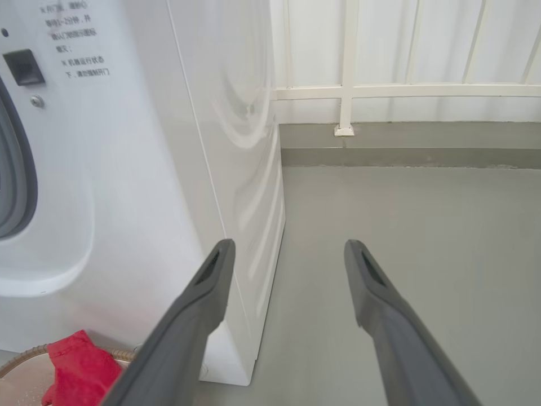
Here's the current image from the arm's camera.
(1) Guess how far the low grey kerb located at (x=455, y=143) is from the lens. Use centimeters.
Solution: 97.2
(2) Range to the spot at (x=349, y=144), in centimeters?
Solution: 103.4
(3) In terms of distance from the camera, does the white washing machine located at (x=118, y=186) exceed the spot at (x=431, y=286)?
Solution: No.
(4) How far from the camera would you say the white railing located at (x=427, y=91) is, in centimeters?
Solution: 100.6
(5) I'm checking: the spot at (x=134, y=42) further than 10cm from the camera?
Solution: Yes.
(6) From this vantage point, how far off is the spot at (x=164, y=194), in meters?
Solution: 0.214
